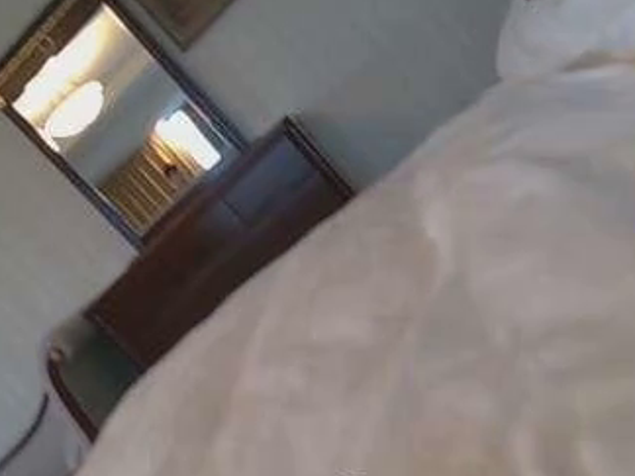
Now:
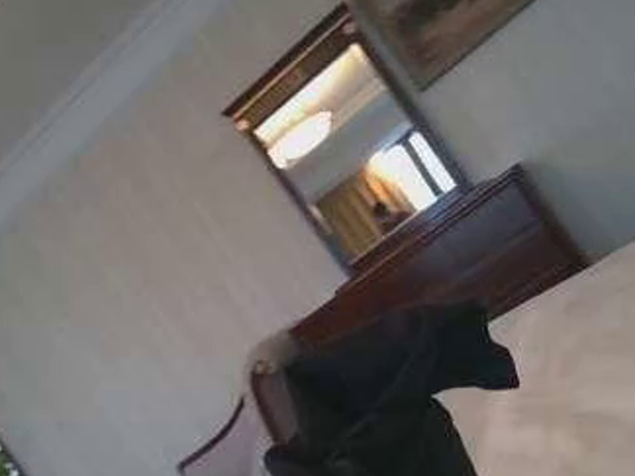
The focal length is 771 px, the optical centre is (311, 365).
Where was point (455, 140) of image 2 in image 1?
[225, 99]
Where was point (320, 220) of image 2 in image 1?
[101, 196]
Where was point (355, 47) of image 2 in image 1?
[107, 9]
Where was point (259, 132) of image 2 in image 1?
[20, 107]
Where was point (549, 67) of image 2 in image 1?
[306, 18]
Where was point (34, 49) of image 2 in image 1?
out of view
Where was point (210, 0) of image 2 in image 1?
out of view
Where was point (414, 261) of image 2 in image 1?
[201, 225]
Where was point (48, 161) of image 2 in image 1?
out of view
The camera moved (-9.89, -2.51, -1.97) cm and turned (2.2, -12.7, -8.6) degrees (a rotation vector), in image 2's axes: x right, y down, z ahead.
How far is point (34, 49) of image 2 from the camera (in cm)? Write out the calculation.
Same point in image 1: out of view, so can't triangulate
Depth ≈ 319.1 cm
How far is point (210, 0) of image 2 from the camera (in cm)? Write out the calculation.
Same point in image 1: out of view, so can't triangulate
Depth ≈ 351.9 cm
